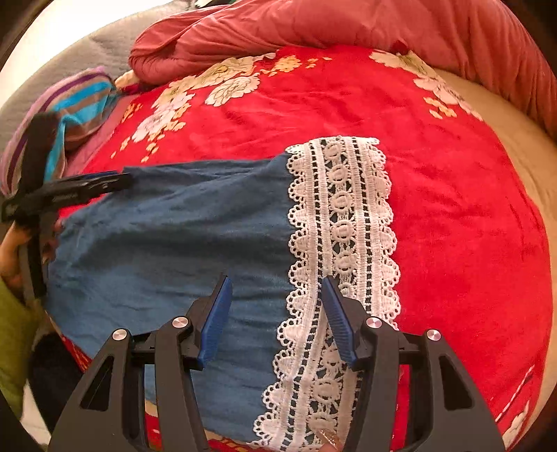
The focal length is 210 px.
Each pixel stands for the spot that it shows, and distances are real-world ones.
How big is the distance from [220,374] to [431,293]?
0.426 feet

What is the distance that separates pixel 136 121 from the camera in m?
0.43

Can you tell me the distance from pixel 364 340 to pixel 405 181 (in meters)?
0.12

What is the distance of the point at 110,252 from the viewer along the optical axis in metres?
0.17

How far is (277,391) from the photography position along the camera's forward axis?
88 mm

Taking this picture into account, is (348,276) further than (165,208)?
No

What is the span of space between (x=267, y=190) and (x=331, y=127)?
115mm

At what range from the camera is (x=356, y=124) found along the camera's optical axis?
193mm

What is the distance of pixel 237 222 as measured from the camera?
0.15m

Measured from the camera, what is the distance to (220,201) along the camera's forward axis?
15.5 centimetres

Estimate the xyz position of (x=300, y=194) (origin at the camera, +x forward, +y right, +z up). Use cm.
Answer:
(14.0, 1.6, 2.3)

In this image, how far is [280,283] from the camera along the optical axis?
0.404 feet

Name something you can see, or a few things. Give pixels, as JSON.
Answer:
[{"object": "rust quilt", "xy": [313, 24]}]

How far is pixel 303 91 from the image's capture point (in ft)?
0.85

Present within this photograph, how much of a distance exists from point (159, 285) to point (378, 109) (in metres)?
0.28

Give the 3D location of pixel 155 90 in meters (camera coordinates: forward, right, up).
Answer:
(0.515, -0.401, 0.459)

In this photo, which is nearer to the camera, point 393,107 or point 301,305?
point 301,305

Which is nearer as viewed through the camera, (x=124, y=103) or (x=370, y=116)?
(x=370, y=116)
